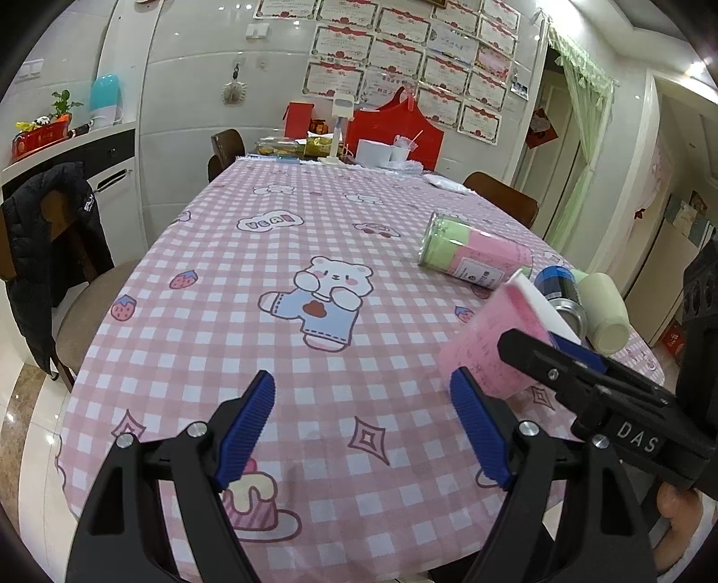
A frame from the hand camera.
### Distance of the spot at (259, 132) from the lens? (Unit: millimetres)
Close to 1058 millimetres.

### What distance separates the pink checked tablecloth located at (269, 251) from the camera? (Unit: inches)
Estimated at 11.5 inches.

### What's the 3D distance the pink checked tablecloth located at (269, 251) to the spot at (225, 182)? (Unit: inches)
Looks like 11.9 inches.

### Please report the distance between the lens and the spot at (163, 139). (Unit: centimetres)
Estimated at 92.1 centimetres.

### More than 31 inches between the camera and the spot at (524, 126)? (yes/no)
yes

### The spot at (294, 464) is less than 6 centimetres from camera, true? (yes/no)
no

